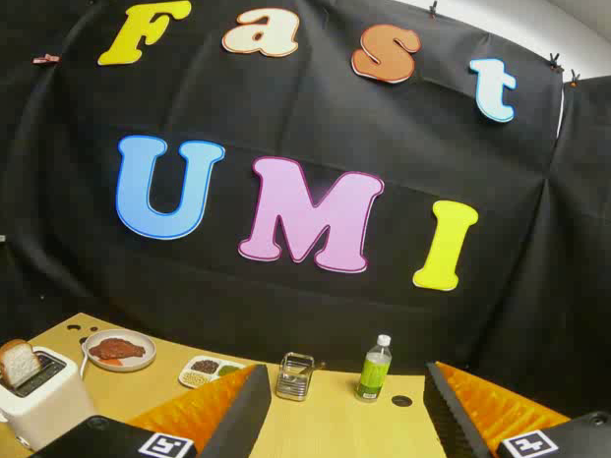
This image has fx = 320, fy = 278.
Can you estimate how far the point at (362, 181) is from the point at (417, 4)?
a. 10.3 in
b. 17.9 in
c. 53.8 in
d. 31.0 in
d
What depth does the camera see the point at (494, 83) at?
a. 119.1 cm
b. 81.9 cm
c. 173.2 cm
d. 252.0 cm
b
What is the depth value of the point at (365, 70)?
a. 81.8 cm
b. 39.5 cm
a
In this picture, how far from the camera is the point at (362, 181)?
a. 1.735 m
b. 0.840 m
b
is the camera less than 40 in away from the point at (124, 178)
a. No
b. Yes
b
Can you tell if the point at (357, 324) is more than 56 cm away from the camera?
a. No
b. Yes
b
